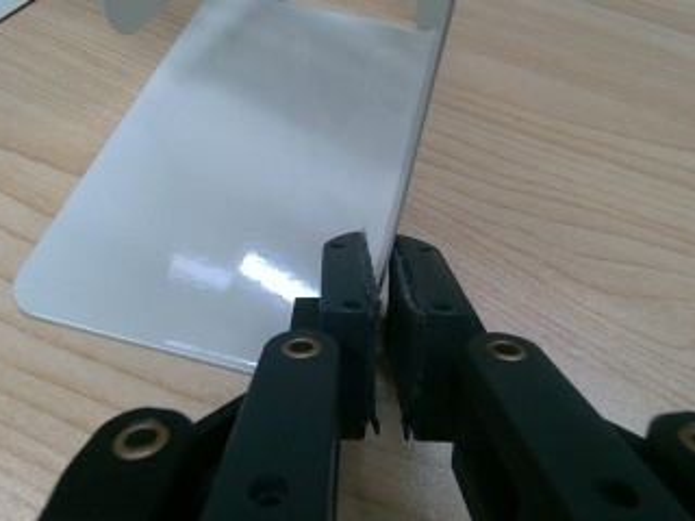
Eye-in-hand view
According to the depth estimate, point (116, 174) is 13.1 centimeters from the camera.
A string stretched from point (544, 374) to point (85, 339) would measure 9.6 centimeters.
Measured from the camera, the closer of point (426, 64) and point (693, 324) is point (693, 324).
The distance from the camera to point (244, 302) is 11.3 centimeters.
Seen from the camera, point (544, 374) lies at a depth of 6.5 centimeters.
